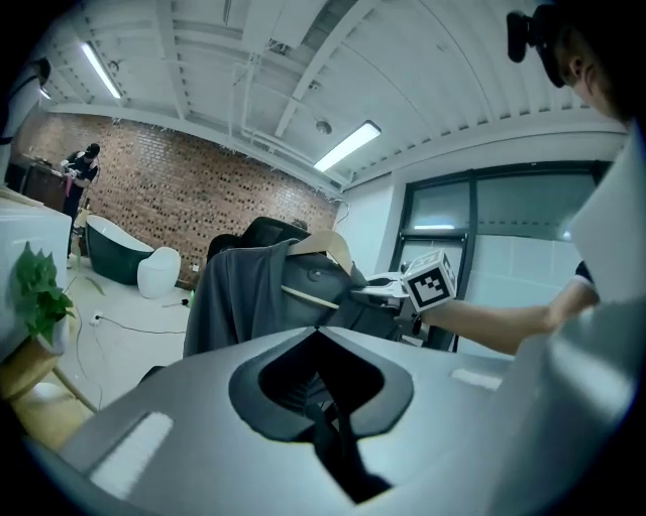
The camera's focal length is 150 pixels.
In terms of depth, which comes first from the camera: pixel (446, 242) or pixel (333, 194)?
Pixel (446, 242)

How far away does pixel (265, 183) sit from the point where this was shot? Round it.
~2.4 m

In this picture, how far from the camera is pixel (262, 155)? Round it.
~2.2 m

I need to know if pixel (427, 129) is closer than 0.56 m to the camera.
No

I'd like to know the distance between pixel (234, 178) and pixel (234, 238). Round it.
~2.3 m

